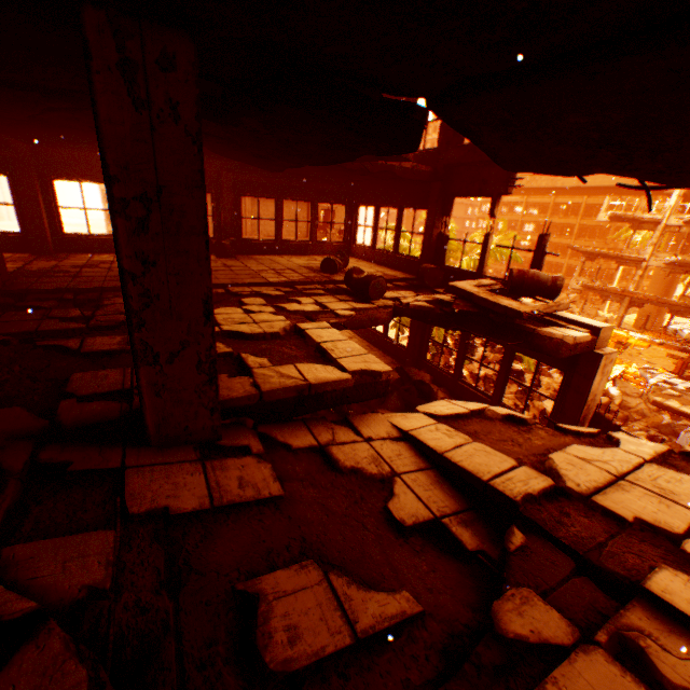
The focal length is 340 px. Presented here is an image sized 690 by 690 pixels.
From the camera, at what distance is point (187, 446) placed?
300 cm

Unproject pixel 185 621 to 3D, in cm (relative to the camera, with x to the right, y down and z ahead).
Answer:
(-82, 143, 179)

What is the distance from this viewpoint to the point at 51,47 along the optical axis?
8.75 ft

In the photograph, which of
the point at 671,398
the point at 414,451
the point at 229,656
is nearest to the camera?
the point at 229,656

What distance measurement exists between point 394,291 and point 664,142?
6.20 metres

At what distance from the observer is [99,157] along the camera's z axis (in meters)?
9.51

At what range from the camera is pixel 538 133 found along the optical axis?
305 centimetres

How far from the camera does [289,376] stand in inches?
149

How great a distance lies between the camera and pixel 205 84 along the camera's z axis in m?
3.09

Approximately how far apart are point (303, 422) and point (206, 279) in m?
1.91

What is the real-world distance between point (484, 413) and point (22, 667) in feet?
14.9

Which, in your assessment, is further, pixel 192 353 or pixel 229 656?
pixel 192 353

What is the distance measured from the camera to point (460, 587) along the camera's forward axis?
7.84 ft

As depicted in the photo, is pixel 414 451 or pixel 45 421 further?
pixel 414 451

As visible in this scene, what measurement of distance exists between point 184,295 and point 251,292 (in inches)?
190

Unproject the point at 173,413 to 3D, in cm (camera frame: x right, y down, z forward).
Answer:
(-144, 57, 289)

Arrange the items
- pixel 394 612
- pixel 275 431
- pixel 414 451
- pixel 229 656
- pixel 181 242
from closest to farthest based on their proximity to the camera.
1. pixel 229 656
2. pixel 394 612
3. pixel 181 242
4. pixel 275 431
5. pixel 414 451

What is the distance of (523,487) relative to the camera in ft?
9.77

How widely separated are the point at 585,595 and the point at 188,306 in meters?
3.34

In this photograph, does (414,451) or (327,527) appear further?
(414,451)

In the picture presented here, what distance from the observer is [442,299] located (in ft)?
26.4

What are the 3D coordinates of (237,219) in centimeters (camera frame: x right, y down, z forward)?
(-368, -431, 1184)

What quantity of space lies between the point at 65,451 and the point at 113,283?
5.56 meters
